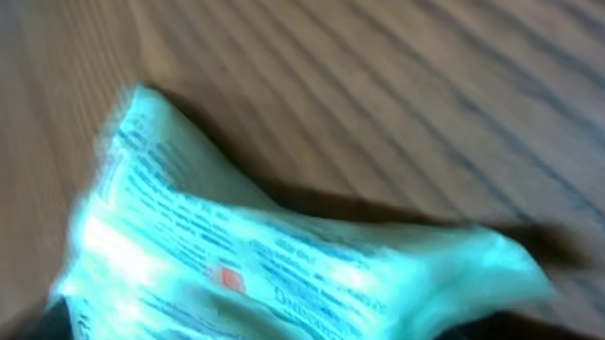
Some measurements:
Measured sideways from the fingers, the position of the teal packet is 0.3 centimeters to the right.
